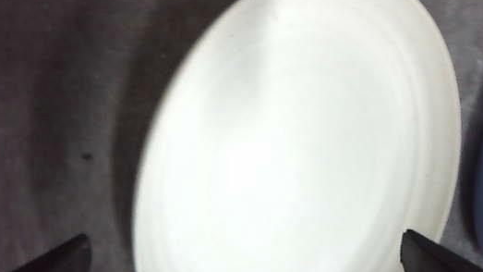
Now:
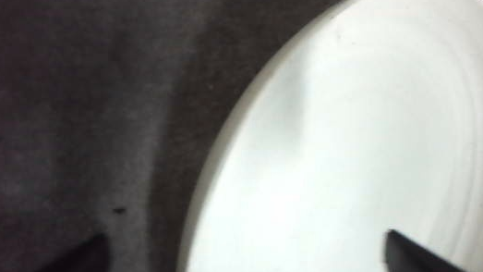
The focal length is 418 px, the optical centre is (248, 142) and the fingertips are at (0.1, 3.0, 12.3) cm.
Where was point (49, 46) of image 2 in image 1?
[25, 16]
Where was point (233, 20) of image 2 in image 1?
[181, 1]
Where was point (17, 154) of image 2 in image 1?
[0, 102]
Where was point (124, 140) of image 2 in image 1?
[89, 96]
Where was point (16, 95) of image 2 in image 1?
out of view
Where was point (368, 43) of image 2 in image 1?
[302, 22]
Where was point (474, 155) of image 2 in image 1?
[416, 130]
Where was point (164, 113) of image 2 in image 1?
[123, 76]
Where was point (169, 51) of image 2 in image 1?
[125, 24]
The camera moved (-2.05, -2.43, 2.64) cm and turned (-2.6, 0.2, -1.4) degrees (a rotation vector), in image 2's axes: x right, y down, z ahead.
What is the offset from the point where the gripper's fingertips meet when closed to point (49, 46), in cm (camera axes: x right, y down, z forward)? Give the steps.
In image 1: (25, 16)
Lens distortion: small
With the camera's turn undone = (25, 16) rotated by (2.6, -0.2, 1.4) degrees = (23, -11)
Parallax in y = -11 - 46 = -57 px
Pixels from centre = -11 - 142 = -153 px
Depth = (focal length · move down - pixels from centre · move ahead) / parallax = (418 · (-2.43) - (-153) · 2.64) / (-57) = (-1015.74 - (-403.92)) / (-57) = -611.82 / (-57) = 10.7 cm
Right of the camera = (x - centre x) · depth / focal length = (49 - 248) · 10.7 / 418 = -5.1 cm
Down from the camera = (y - centre y) · depth / focal length = (46 - 142) · 10.7 / 418 = -2.5 cm
From the fingertips = (right, down, depth) - fingertips = (-5.1, -2.5, 10.7) - (0.1, 3.0, 12.3) = (-5.2, -5.5, -1.6) cm
Is that point where the fingertips would close? no
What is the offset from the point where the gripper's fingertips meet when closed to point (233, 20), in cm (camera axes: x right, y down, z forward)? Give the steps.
In image 1: (181, 1)
Lens distortion: small
With the camera's turn undone = (181, 1) rotated by (2.6, -0.2, 1.4) degrees = (182, -22)
Parallax in x = 182 - 233 = -51 px
Pixels from centre = 182 - 248 = -66 px
Depth = (focal length · move right - pixels from centre · move ahead) / parallax = (418 · (-2.05) - (-66) · 2.64) / (-51) = (-856.9 - (-174.24)) / (-51) = -682.66 / (-51) = 13.4 cm
Right of the camera = (x - centre x) · depth / focal length = (233 - 248) · 13.4 / 418 = -0.5 cm
Down from the camera = (y - centre y) · depth / focal length = (20 - 142) · 13.4 / 418 = -3.9 cm
From the fingertips = (right, down, depth) - fingertips = (-0.5, -3.9, 13.4) - (0.1, 3.0, 12.3) = (-0.6, -6.9, 1.1) cm
Is that point where the fingertips would close? no
